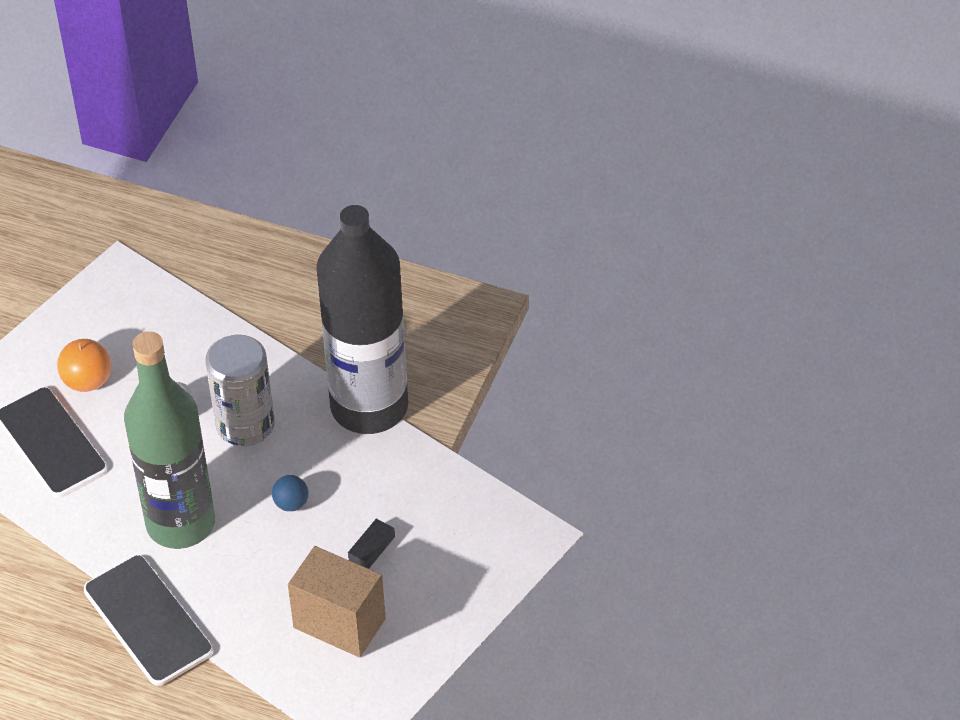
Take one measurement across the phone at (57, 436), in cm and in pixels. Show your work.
Actual span ~ 7.1 cm
Opposite edges: (26, 460), (76, 423)
Span in pixels = sqrt((76 - 26)**2 + (460 - 423)**2) = 62 px
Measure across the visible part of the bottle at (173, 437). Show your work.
Actual span ~ 7.5 cm
Opposite edges: (129, 446), (201, 432)
Span in pixels = sqrt((201 - 129)**2 + (446 - 432)**2) = 73 px
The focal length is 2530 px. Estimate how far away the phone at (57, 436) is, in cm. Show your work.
Distance = focal length * actual span / span in pixels = 2530 * 7.1 / 62 = 289.7 cm
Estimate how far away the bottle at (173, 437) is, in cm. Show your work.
Distance = focal length * actual span / span in pixels = 2530 * 7.5 / 73 = 259.9 cm
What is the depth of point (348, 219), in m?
2.594
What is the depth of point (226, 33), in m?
4.316
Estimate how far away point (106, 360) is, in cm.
283.1
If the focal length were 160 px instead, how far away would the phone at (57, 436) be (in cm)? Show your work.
Distance = focal length * actual span / span in pixels = 160 * 7.1 / 62 = 18.3 cm
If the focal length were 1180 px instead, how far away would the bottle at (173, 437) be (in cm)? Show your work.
Distance = focal length * actual span / span in pixels = 1180 * 7.5 / 73 = 121.2 cm
